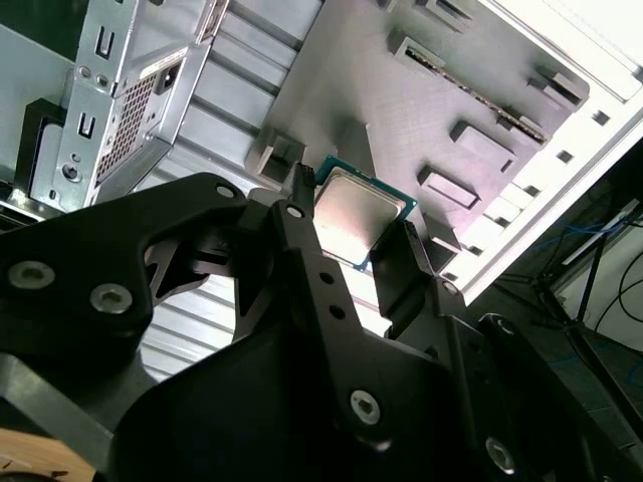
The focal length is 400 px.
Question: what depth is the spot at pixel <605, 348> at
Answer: In camera coordinates, the spot at pixel <605, 348> has a depth of 62.9 in.

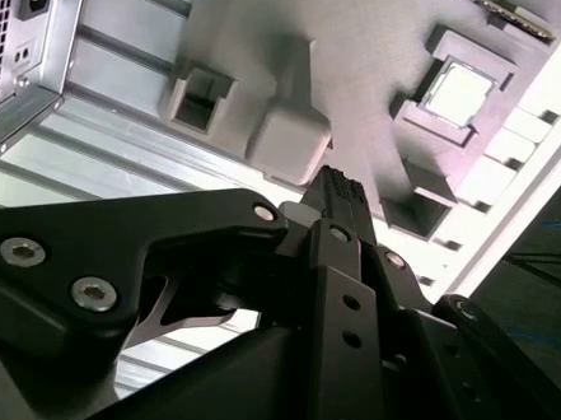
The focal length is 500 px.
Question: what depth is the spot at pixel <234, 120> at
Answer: In camera coordinates, the spot at pixel <234, 120> has a depth of 13.8 in.

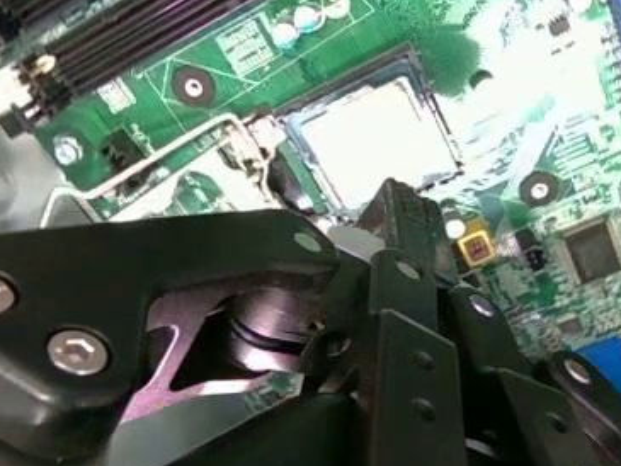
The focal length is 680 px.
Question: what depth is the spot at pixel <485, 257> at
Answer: In camera coordinates, the spot at pixel <485, 257> has a depth of 8.1 in.

